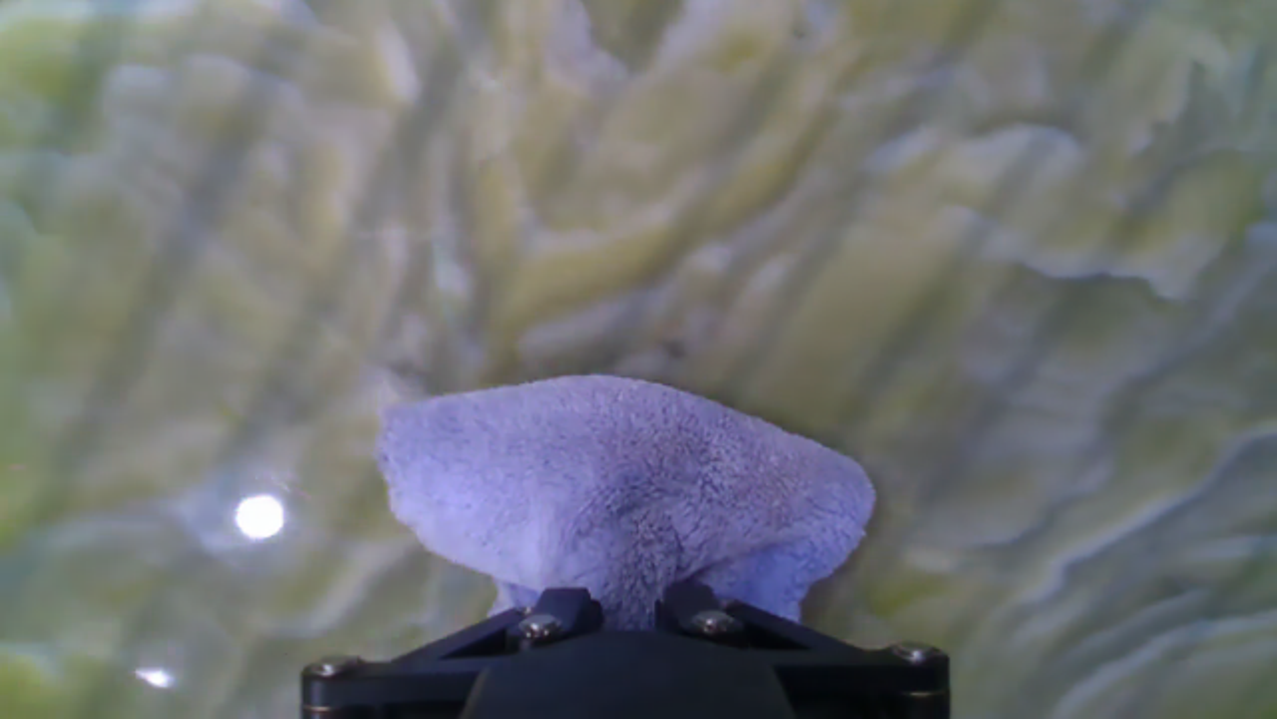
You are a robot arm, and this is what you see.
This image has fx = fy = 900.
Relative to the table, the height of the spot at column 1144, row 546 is 0 centimeters.
